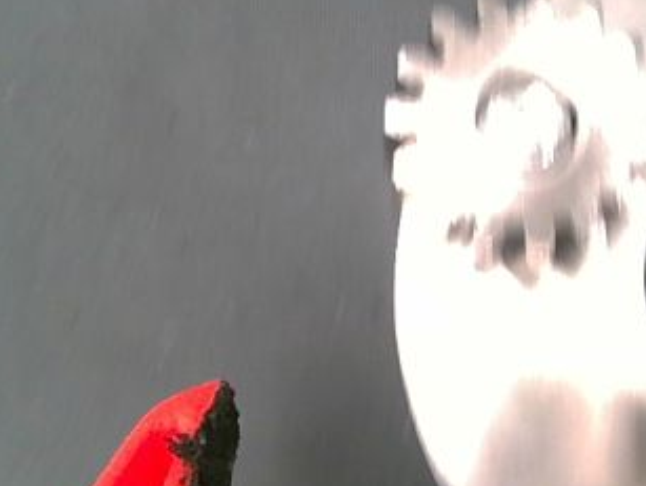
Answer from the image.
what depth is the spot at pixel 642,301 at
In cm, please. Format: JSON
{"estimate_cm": 13.5}
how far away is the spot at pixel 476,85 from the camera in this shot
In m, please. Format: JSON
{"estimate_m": 0.142}
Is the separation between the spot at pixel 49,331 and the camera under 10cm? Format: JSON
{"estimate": false}
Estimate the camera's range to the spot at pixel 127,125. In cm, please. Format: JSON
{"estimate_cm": 15.5}
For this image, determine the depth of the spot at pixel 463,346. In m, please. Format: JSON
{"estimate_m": 0.136}
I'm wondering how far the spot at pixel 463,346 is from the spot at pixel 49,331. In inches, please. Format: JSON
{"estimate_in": 2.9}
